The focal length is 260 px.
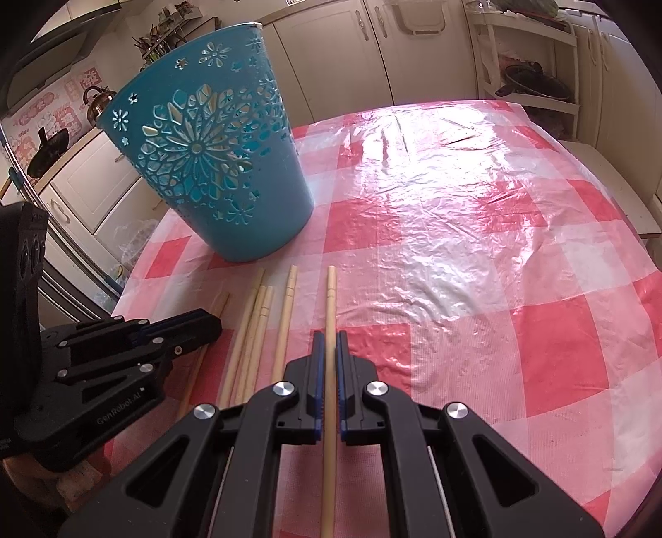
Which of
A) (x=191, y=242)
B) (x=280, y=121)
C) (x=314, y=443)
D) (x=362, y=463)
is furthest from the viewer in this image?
(x=191, y=242)

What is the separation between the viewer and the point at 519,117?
0.708 ft

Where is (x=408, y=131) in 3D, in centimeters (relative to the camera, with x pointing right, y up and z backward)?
(8.9, 16.7, -24.9)

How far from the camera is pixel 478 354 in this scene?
0.334 ft

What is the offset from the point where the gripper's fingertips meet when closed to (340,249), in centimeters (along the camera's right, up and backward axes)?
(0.5, 5.5, -4.3)

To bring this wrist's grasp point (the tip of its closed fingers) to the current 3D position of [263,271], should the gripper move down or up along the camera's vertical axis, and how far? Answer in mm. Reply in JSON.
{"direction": "up", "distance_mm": 40}

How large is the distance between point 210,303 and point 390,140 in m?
0.240

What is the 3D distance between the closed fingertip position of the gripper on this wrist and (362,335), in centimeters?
1.6

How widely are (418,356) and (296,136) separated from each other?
0.340 meters

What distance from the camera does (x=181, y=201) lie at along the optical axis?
141mm

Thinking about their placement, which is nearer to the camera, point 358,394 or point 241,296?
point 358,394

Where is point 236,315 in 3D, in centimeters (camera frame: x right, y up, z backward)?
(-6.5, -2.6, -16.5)

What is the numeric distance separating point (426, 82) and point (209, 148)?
3.382 ft

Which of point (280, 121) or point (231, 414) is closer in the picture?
point (231, 414)

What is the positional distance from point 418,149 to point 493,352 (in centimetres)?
20.3

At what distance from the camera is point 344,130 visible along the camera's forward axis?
0.294 meters

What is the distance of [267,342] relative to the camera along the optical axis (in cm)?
14.5

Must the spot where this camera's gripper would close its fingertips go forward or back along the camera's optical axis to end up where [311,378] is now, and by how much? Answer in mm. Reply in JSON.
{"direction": "back", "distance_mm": 40}

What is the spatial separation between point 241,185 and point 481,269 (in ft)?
0.498

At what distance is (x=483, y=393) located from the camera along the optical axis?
0.293 feet

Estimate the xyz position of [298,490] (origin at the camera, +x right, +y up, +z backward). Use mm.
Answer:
(-15, -99, -87)

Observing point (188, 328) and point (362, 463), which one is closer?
point (362, 463)

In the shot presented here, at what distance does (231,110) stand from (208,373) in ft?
0.519

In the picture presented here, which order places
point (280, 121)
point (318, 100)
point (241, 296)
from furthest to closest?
point (318, 100)
point (241, 296)
point (280, 121)

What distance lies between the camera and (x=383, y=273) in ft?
0.491

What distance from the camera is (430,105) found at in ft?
0.905

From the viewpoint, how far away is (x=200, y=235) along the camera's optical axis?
0.583ft
